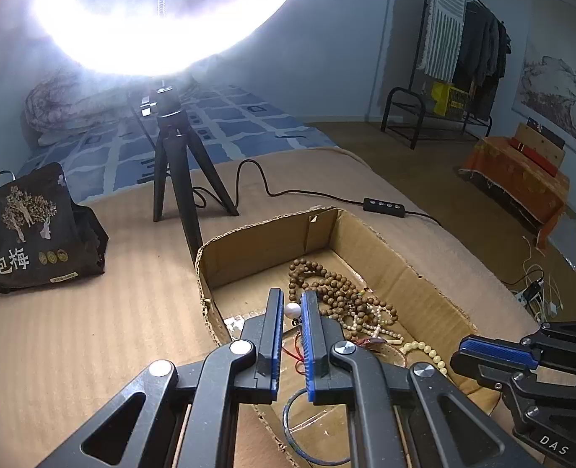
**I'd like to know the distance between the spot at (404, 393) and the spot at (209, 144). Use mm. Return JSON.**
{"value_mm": 627}

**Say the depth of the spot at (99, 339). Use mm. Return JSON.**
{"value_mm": 198}

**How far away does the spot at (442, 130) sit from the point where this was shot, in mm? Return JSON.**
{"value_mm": 2132}

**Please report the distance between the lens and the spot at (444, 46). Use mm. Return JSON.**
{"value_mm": 1231}

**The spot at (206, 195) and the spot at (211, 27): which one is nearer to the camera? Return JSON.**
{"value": "spot at (211, 27)"}

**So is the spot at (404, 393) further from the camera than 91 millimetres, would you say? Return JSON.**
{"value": false}

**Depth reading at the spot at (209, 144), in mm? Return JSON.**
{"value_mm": 582}

